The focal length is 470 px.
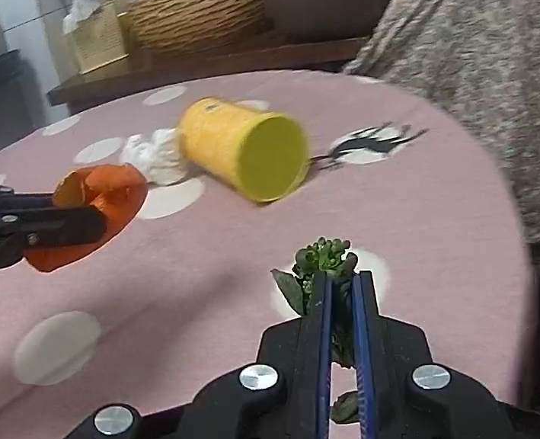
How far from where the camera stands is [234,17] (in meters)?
0.89

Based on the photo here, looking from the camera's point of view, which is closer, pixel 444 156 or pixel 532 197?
pixel 444 156

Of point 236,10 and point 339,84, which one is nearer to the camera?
point 339,84

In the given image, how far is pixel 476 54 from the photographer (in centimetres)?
71.2

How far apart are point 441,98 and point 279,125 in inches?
21.15

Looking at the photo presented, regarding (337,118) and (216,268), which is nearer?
(216,268)

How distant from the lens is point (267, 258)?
319 millimetres

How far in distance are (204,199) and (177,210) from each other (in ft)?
0.09

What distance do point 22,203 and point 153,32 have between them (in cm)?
82.2

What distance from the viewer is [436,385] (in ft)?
0.23

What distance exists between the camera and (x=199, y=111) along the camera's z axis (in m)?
0.41

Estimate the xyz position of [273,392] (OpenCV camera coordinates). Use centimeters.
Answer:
(0.0, 2.9, 7.6)

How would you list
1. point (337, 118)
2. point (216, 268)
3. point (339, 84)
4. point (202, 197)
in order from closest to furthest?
point (216, 268) < point (202, 197) < point (337, 118) < point (339, 84)

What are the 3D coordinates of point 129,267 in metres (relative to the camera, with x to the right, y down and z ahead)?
(-0.108, 0.038, 0.347)

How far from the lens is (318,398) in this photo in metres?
0.08

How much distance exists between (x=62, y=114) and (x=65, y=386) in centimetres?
104.4

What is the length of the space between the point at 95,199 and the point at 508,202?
0.870 feet

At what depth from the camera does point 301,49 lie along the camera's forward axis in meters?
0.80

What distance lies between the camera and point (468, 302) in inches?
9.49

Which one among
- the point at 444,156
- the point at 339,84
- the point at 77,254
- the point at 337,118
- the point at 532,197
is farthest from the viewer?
the point at 532,197

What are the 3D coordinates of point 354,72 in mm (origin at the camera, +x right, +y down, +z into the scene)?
(146, -257, 785)

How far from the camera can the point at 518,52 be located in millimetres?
681

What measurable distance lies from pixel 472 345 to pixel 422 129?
0.839 feet
